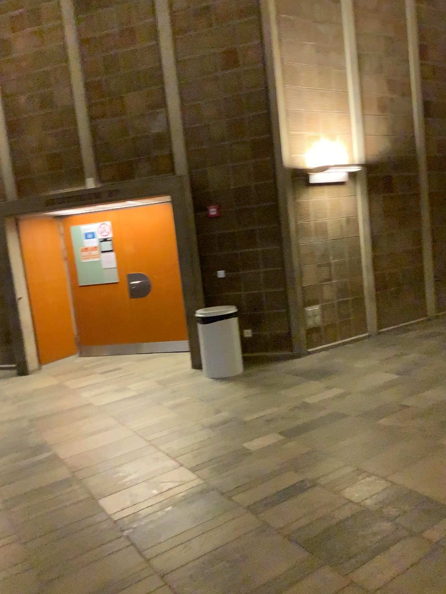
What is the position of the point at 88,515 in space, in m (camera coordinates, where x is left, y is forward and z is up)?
(0.76, 2.80, -1.27)

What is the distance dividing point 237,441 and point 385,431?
1.04 metres

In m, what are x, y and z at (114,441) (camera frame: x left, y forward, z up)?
(0.84, 3.84, -1.17)

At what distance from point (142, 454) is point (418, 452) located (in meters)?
1.86

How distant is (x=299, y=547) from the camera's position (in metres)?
2.30

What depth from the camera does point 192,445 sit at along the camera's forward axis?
3580 mm

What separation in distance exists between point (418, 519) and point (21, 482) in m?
2.48

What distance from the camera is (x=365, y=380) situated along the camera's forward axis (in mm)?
4566

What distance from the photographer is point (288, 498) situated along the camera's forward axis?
2.72 meters

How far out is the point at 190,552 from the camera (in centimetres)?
236

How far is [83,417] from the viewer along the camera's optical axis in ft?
14.6

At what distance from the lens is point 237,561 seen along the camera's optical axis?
2.25 meters

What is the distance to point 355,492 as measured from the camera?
8.87 feet

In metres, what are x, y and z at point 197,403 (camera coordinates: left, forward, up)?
(0.22, 4.53, -1.04)

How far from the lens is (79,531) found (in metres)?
2.64
